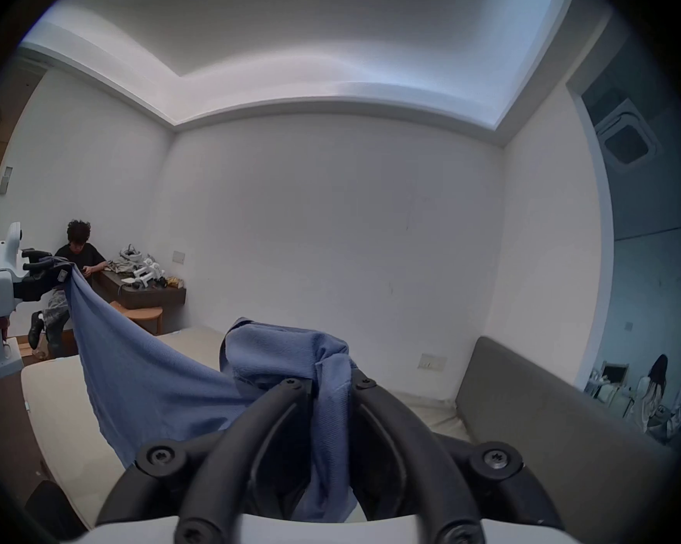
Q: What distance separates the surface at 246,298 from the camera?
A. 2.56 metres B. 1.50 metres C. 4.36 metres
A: B.
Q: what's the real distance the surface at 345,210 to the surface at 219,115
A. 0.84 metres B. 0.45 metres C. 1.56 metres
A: C.
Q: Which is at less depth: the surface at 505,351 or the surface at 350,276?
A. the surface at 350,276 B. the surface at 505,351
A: B.
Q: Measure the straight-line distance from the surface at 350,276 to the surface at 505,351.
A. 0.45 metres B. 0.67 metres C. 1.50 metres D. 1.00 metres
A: D.
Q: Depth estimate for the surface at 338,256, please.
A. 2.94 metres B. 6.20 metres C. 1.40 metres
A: C.
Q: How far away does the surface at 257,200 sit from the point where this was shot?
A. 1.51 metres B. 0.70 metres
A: A.
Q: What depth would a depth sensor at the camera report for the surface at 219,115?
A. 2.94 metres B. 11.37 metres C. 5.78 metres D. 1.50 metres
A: D.
